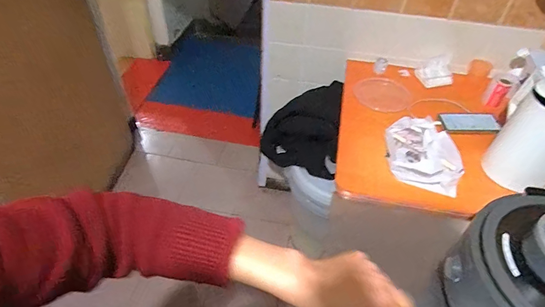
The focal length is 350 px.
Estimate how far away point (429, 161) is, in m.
0.840
